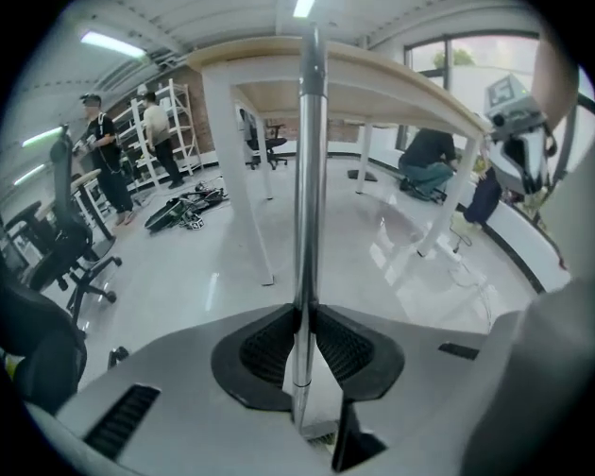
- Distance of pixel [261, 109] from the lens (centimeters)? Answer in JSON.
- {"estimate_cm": 65.1}
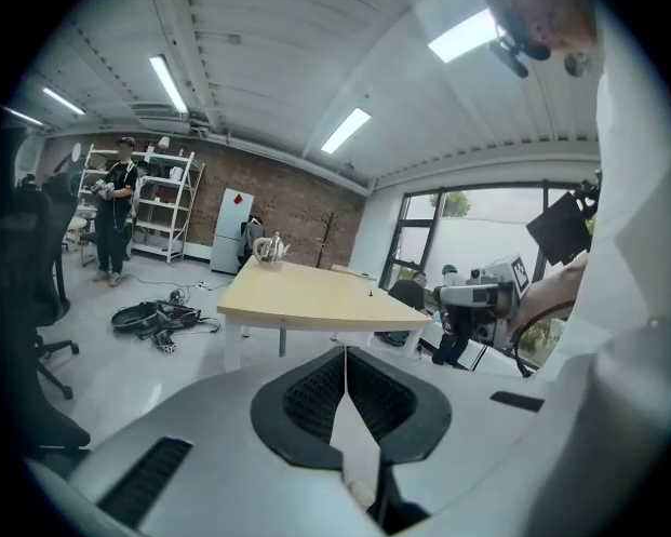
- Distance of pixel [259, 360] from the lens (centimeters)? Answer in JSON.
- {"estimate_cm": 103.1}
